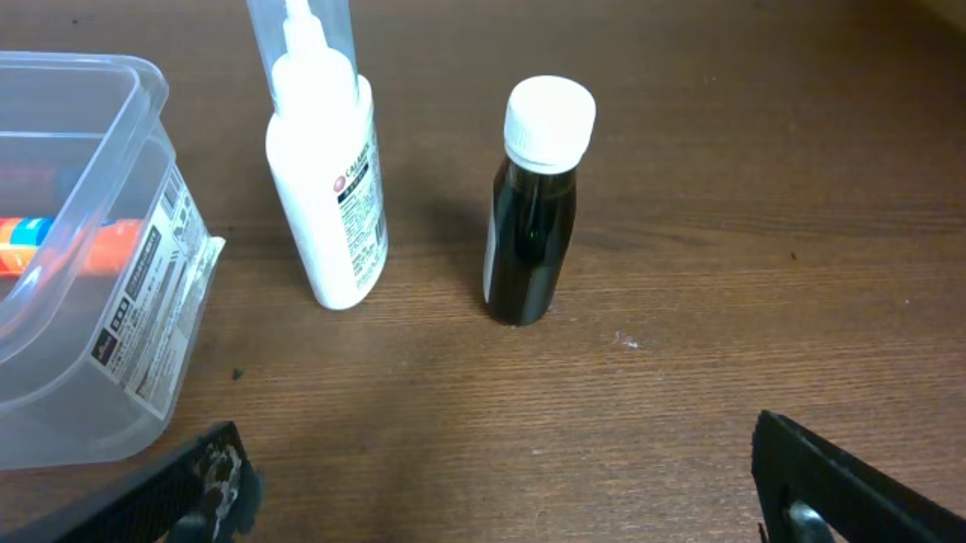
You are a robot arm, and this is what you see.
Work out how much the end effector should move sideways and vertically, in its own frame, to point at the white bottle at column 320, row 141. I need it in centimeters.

left 5.5 cm / up 4.2 cm

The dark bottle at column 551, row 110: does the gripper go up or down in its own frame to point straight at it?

up

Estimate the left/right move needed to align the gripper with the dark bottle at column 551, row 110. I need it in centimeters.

right 2.4 cm

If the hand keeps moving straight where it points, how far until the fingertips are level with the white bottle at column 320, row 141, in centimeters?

9.8 cm

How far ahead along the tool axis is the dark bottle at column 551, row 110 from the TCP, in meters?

0.099 m

